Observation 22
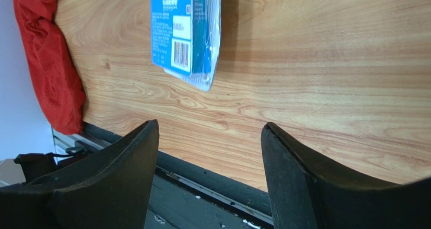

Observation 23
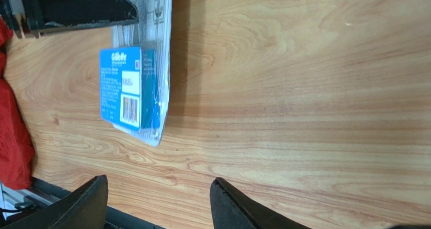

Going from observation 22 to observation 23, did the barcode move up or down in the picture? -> Down.
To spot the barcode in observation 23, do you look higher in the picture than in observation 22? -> No.
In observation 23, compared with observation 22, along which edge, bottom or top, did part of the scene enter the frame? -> Top.
